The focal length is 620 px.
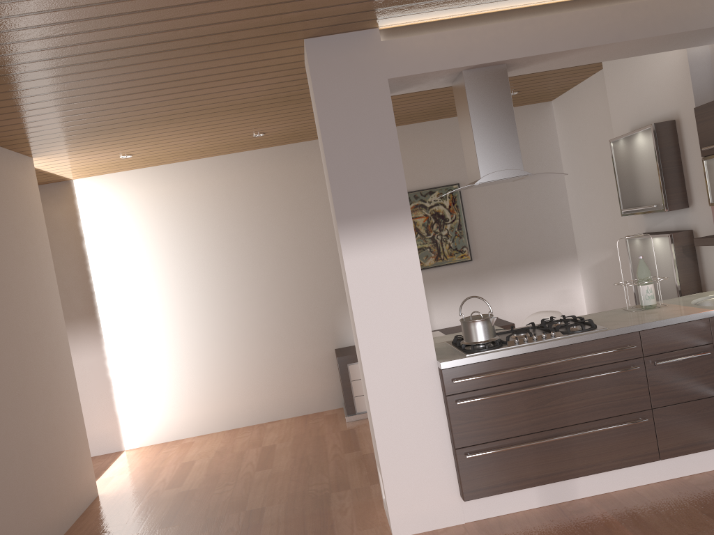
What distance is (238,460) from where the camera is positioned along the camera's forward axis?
16.9 ft

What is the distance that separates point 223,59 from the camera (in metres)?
3.33

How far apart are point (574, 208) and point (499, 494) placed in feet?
12.4

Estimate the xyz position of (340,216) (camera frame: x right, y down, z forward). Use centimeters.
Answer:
(-9, -27, 327)

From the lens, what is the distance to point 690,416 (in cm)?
336

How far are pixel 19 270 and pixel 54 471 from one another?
1401mm

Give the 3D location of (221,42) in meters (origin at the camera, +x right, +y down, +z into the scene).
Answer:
(-0.67, -1.12, 3.08)

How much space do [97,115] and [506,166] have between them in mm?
2575

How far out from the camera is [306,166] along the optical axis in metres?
6.17

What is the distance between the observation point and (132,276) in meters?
6.06

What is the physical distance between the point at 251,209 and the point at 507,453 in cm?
374

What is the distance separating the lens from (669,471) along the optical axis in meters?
3.44

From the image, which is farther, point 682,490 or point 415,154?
point 415,154

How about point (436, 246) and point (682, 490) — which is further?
point (436, 246)

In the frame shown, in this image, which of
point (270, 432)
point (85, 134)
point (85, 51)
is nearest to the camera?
point (85, 51)

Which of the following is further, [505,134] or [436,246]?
[436,246]

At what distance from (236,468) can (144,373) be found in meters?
1.70

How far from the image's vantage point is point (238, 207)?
6.13m

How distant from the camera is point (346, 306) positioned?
623 centimetres

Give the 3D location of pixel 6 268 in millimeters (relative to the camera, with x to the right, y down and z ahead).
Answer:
(-2313, 7, 4081)

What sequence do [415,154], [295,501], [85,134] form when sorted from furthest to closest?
[415,154], [85,134], [295,501]

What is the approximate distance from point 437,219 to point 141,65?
368 centimetres

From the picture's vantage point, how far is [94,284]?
6038mm
